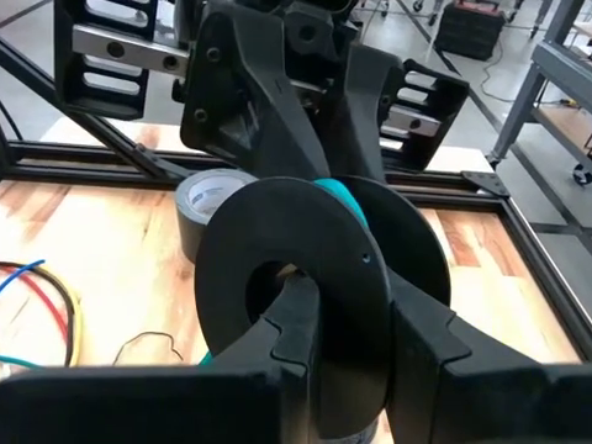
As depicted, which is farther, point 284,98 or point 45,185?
point 45,185

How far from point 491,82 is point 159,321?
364.2cm

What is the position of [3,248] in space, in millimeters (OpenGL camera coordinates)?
(-344, -31, -471)

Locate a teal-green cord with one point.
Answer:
(338, 195)

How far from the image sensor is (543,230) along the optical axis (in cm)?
185.8

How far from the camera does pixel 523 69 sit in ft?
11.796

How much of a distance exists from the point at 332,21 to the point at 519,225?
50.3cm

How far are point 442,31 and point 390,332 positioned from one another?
13.914ft

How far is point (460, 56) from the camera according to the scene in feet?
12.172

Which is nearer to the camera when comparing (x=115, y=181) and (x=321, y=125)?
(x=321, y=125)

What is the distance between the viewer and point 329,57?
7.10 inches

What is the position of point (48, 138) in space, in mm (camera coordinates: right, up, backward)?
(-394, 133, -635)

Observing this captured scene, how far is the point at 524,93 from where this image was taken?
5.978 ft

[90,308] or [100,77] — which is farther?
[90,308]

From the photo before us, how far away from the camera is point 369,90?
162 millimetres

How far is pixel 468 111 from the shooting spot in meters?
2.812

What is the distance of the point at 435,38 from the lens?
3.720 meters

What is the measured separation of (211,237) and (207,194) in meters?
0.364
